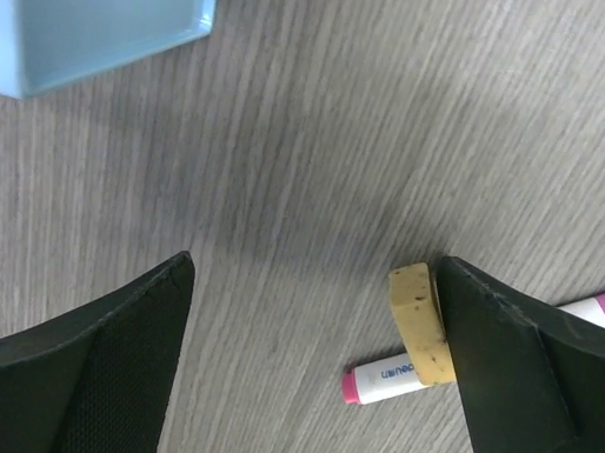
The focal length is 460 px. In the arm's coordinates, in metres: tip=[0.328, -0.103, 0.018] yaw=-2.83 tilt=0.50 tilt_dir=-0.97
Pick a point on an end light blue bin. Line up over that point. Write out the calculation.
End light blue bin: pixel (61, 2)
Going straight down, the gripper lands at: (323, 252)
Gap right in the picture ≈ -0.026 m
Gap up in the picture ≈ 0.077 m
Picture right, in the arm's axes = (cos(yaw), sin(yaw)) = (cos(-2.83), sin(-2.83)) = (-0.952, -0.307)
Picture up, in the arm's axes = (-sin(yaw), cos(yaw)) = (0.307, -0.952)
Move = gap right × picture right + gap up × picture up = -0.026 × (-0.952, -0.307) + 0.077 × (0.307, -0.952) = (0.048, -0.065) m
New position = tip + move = (0.328, -0.103) + (0.048, -0.065) = (0.376, -0.168) m
Length of the move = √(0.048² + (-0.065)²) = 0.081 m
Lined up to begin with (within 0.02 m)? 0.081 ≥ 0.02, so no
